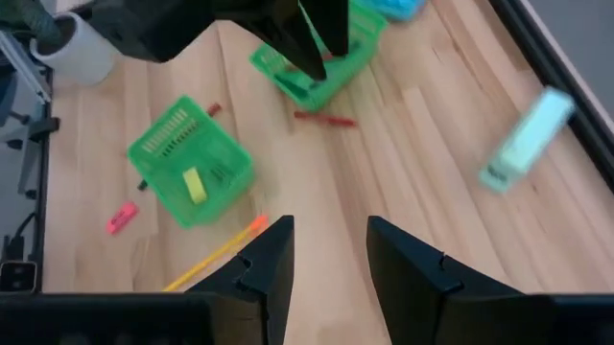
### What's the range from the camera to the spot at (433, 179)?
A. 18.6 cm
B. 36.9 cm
B. 36.9 cm

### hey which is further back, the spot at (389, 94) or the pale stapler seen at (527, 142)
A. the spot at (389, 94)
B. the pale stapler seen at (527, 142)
A. the spot at (389, 94)

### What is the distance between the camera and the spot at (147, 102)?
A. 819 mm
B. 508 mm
B. 508 mm

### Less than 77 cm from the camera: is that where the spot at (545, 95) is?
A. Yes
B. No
A. Yes

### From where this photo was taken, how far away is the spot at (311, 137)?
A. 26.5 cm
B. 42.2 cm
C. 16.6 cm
B. 42.2 cm

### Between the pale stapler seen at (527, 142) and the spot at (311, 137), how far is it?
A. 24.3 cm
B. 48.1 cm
A. 24.3 cm

